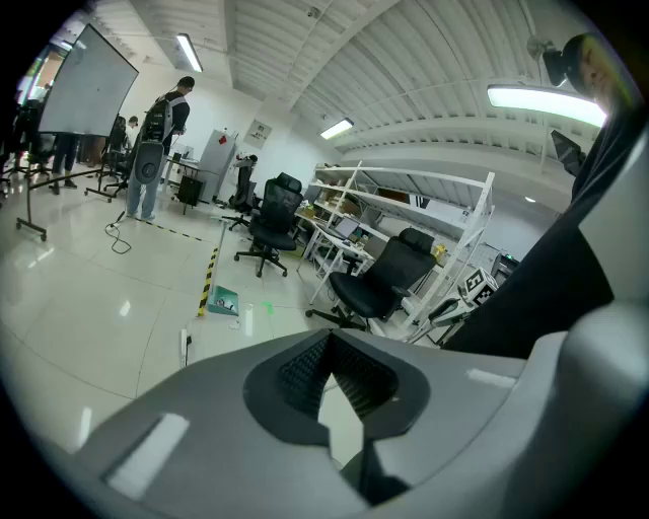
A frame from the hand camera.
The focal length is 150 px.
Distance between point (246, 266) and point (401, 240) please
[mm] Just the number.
1718
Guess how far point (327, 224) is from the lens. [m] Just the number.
2.684
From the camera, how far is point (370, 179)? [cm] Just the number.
263.7
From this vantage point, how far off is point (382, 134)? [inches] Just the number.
96.4
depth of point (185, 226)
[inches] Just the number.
64.1
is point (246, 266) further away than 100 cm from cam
Yes
